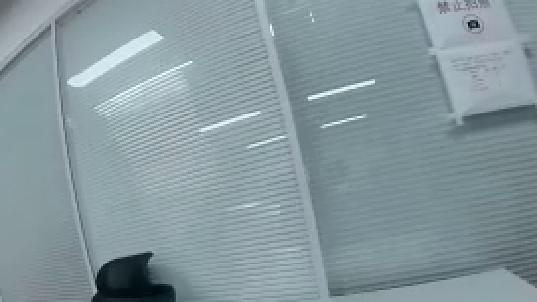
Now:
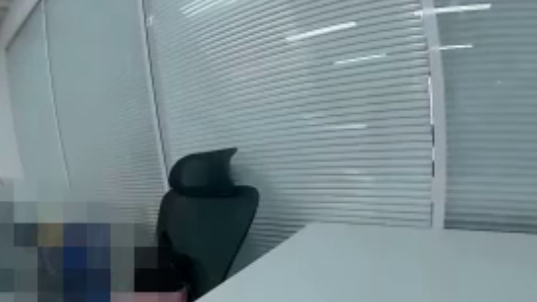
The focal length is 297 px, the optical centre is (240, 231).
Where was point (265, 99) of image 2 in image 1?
[172, 206]
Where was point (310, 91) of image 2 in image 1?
[208, 198]
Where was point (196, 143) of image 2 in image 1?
[118, 245]
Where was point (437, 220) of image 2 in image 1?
[323, 291]
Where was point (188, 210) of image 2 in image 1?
out of view
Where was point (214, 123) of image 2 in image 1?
[132, 228]
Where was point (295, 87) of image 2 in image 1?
[195, 195]
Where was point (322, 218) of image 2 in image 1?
out of view
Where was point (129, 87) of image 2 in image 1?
[54, 196]
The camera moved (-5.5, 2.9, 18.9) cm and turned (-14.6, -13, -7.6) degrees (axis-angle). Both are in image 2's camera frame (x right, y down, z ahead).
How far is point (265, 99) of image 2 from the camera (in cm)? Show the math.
Match in image 1: (172, 206)
Lens distortion: too large to triangulate
Depth ≈ 96.0 cm
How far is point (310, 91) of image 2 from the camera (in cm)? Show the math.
Match in image 1: (208, 198)
Lens distortion: too large to triangulate
Depth ≈ 86.5 cm
